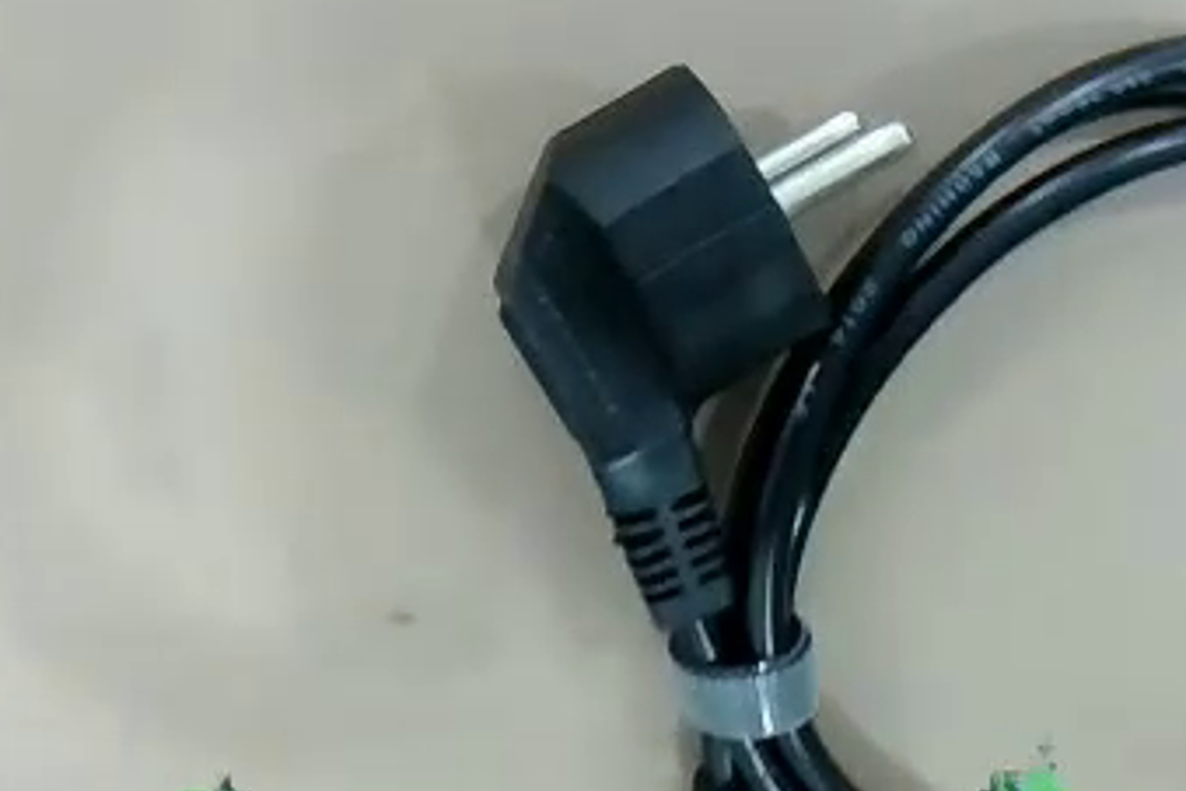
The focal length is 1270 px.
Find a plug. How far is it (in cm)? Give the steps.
Pixel: (659, 281)
Opposite edges: (496, 268), (754, 368)
Span in pixels = √((754 - 496)² + (368 - 268)²) = 277 px
Real span ≈ 3.3 cm
Distance from the camera = focal length · real span / span in pixels = 1270 · 3.3 / 277 = 15.1 cm
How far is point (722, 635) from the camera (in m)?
0.18
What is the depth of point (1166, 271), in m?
0.18
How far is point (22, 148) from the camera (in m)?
0.15
